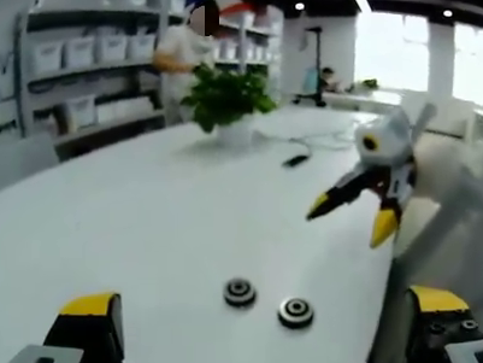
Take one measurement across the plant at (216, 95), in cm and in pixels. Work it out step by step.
Actual span ~ 31.1 cm
Opposite edges: (185, 106), (265, 78)
Apparent span = sqrt((265 - 185)**2 + (106 - 78)**2) = 85 px
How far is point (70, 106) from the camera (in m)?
1.763
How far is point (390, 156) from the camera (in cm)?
32.0
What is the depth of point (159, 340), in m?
0.244
